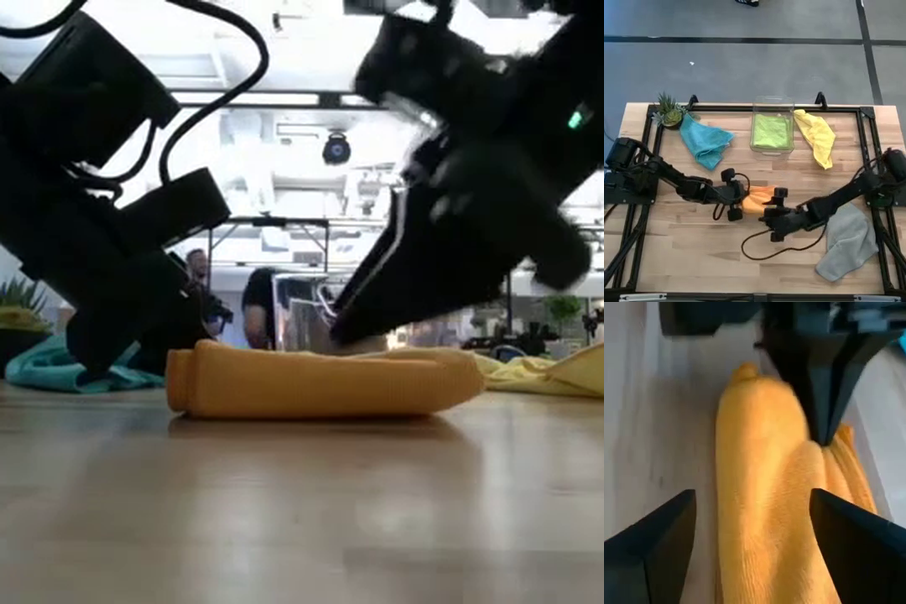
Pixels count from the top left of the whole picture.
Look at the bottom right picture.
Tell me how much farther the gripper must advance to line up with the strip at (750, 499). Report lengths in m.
0.020 m

